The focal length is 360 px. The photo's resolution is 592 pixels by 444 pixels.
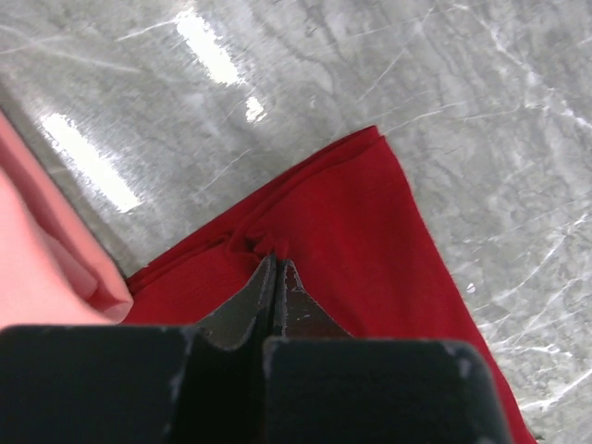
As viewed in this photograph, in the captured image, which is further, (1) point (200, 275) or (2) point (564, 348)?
(2) point (564, 348)

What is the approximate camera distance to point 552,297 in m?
0.258

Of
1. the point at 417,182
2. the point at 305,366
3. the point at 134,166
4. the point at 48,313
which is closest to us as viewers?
the point at 305,366

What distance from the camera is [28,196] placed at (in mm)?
158

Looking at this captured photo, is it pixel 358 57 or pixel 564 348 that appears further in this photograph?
pixel 564 348

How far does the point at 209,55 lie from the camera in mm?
168

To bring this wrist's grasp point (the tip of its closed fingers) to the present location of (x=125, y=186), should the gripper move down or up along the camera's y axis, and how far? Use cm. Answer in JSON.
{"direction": "up", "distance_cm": 3.6}

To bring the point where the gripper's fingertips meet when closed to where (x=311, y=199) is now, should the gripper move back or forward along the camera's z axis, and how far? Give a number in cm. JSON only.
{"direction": "forward", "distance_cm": 4.1}

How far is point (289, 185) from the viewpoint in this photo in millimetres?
189

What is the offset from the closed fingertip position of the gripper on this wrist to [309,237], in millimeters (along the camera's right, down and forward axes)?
(14, -11, 46)

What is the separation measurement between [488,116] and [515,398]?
223 mm

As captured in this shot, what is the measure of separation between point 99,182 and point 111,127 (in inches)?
1.08

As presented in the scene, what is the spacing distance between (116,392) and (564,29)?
0.266 metres

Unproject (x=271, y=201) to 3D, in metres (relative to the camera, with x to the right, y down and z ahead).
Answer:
(-0.012, -0.012, 0.189)

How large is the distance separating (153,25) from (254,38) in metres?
0.045

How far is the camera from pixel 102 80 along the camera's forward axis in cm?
16.2

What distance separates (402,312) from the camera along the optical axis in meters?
0.219

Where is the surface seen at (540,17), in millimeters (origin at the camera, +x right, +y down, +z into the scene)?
(133, -112, 194)

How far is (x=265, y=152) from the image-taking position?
0.186m

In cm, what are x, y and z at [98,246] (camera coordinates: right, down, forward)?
(-9.7, 1.1, 17.8)

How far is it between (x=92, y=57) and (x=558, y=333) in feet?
1.138

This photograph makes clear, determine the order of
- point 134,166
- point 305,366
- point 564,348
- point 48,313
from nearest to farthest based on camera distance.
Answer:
point 305,366
point 48,313
point 134,166
point 564,348

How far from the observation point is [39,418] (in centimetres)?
2.9

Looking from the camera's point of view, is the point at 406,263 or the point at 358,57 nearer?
the point at 358,57

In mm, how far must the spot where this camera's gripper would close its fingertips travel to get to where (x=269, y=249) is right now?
44

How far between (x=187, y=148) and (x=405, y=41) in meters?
0.123

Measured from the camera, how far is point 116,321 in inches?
6.71
